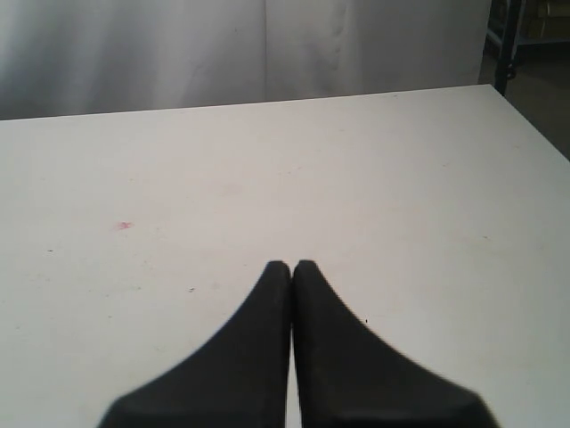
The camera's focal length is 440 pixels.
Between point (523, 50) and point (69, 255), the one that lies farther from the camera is point (523, 50).
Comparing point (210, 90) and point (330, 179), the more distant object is point (210, 90).
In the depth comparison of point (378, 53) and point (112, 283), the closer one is point (112, 283).
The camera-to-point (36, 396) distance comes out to 29.8 centimetres.
